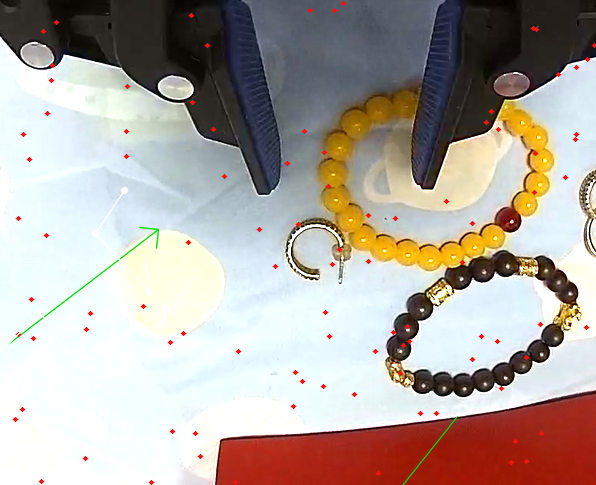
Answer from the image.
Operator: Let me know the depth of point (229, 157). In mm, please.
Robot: Approx. 126 mm
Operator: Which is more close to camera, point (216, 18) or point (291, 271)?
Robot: Point (216, 18)
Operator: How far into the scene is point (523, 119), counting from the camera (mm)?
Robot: Approx. 125 mm
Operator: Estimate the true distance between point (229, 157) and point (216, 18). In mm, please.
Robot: Approx. 57 mm
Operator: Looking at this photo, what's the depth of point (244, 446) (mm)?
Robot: Approx. 155 mm
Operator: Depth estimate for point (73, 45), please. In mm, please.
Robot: Approx. 79 mm
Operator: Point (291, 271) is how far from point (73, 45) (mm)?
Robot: Approx. 87 mm
